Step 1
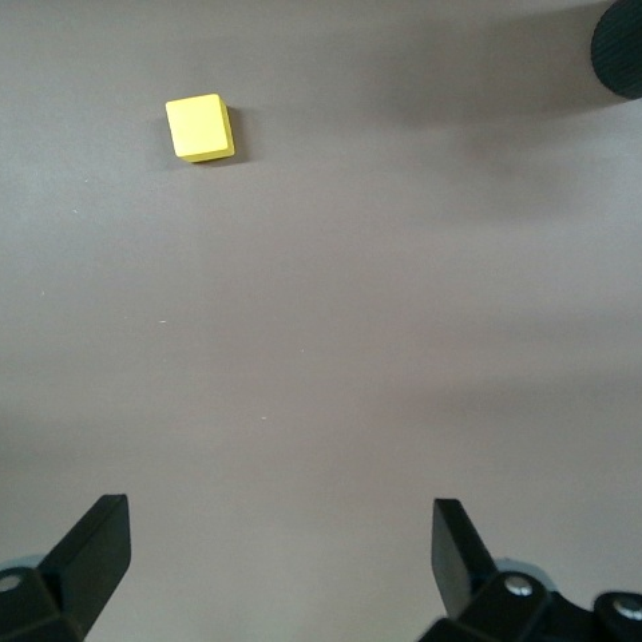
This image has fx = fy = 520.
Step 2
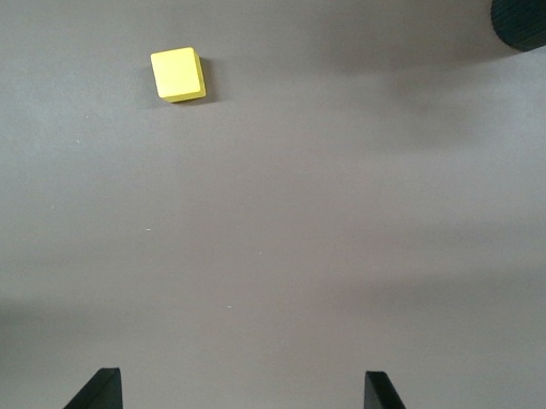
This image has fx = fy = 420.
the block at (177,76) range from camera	471mm
